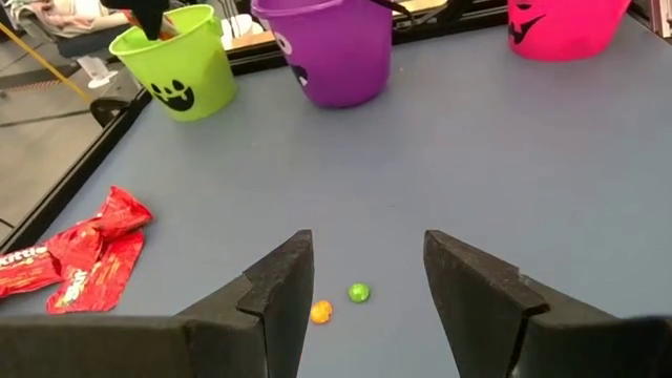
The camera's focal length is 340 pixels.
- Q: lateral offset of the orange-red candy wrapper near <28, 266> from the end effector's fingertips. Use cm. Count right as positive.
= -31.7
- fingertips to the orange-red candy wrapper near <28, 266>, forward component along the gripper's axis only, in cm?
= 19.0
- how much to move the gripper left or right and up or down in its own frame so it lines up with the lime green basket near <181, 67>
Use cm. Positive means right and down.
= -21.7, -5.8
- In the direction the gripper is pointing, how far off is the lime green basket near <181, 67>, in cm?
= 37.2
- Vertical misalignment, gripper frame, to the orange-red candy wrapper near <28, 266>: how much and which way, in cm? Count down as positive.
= 12.6
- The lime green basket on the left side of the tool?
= Yes.
